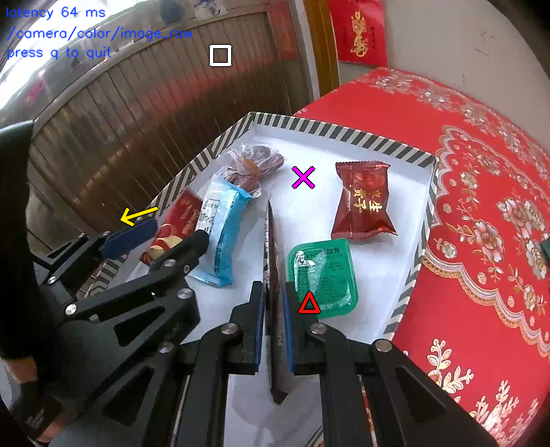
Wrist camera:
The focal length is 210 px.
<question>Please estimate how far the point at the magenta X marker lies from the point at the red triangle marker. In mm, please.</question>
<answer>127mm</answer>
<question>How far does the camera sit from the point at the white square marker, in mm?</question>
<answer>328mm</answer>
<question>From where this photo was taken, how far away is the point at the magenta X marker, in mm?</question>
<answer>205mm</answer>
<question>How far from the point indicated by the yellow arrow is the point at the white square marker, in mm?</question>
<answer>408mm</answer>
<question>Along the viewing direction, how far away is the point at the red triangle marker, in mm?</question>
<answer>124mm</answer>
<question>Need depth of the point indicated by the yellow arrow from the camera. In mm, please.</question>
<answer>362mm</answer>
